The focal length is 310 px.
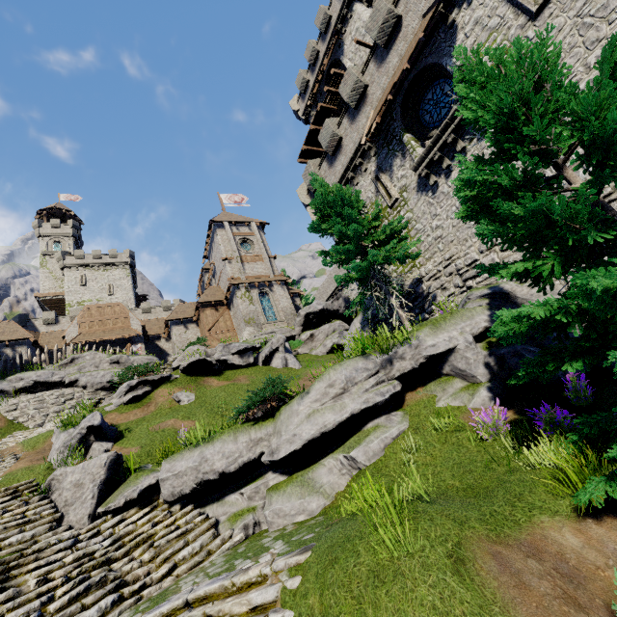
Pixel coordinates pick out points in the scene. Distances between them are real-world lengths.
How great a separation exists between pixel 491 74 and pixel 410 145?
11533 mm

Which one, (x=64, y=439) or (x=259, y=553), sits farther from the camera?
(x=64, y=439)

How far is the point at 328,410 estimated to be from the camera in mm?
7672

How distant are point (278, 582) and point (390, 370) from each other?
5300 mm

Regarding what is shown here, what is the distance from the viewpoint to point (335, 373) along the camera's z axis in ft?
27.2

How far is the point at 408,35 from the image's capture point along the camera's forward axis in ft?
47.1

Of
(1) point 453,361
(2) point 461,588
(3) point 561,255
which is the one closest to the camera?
(2) point 461,588

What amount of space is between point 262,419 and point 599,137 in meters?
8.67

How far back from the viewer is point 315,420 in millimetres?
7598

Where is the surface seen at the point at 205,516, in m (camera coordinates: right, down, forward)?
(-2.67, 5.39, 8.01)

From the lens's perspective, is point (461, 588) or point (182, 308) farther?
point (182, 308)

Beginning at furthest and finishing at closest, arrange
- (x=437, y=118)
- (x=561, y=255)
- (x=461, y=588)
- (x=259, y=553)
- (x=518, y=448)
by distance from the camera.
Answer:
(x=437, y=118)
(x=259, y=553)
(x=518, y=448)
(x=561, y=255)
(x=461, y=588)

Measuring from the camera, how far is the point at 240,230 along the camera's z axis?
3716 centimetres

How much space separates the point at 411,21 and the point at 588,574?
63.6 ft

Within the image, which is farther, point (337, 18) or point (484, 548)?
point (337, 18)

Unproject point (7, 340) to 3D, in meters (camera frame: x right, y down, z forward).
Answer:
(-26.52, 2.84, 27.16)

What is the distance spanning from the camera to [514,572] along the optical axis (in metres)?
2.99

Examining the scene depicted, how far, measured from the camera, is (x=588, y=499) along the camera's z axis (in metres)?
3.37

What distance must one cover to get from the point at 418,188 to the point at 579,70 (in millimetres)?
6571

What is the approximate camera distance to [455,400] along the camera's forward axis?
24.6ft

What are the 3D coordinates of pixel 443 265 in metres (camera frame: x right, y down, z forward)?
(6.24, -1.98, 14.22)

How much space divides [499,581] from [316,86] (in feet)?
117

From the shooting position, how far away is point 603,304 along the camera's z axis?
3236 mm
